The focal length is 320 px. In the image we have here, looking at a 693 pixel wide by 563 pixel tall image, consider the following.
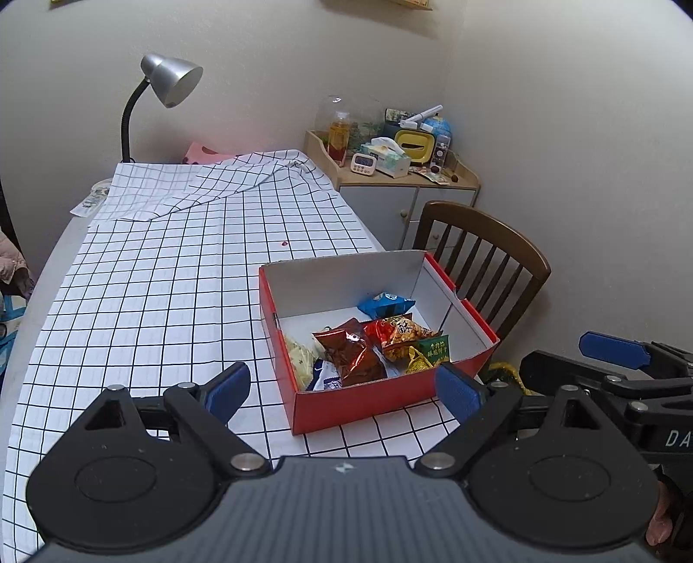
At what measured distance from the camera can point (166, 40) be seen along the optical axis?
0.696m

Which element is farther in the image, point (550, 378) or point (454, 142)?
point (454, 142)

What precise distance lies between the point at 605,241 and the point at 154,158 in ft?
4.905

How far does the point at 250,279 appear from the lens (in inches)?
23.13

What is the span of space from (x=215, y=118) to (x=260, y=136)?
0.185 m

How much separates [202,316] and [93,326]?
205mm

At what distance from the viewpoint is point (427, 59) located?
3.470ft

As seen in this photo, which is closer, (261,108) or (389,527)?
(389,527)

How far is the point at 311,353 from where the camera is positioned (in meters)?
0.437

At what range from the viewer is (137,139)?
875mm

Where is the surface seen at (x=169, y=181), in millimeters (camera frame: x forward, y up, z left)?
(834, 322, 520)

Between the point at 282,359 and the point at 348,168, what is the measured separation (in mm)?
837

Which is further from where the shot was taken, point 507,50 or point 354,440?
point 507,50

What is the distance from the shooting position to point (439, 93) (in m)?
1.176

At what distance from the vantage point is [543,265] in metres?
0.815

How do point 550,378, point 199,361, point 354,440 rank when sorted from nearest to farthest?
point 550,378 < point 354,440 < point 199,361

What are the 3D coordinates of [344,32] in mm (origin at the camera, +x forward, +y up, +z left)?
(900, 923, -4)

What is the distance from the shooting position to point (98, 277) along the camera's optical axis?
0.515 metres

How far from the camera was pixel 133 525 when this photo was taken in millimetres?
35

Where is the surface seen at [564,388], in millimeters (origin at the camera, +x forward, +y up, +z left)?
(82, -32, -71)

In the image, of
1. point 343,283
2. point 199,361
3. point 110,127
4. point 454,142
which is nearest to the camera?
point 199,361

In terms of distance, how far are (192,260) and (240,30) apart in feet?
2.673

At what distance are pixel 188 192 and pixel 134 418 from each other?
0.890m
